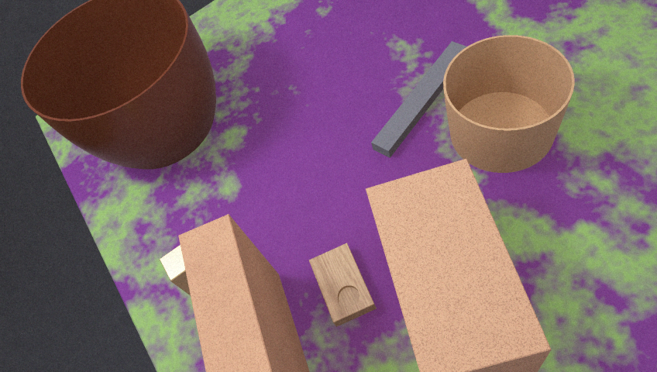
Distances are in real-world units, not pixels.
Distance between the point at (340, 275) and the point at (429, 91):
9.7 inches
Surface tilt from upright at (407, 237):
90 deg
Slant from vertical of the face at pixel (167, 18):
4 deg
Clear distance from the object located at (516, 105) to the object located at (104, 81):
10.8 inches
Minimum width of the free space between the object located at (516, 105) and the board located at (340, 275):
6.3 inches
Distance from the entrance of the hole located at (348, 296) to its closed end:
0.2 inches
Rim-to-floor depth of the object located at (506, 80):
3.2 inches
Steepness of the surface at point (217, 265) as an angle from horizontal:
0 deg
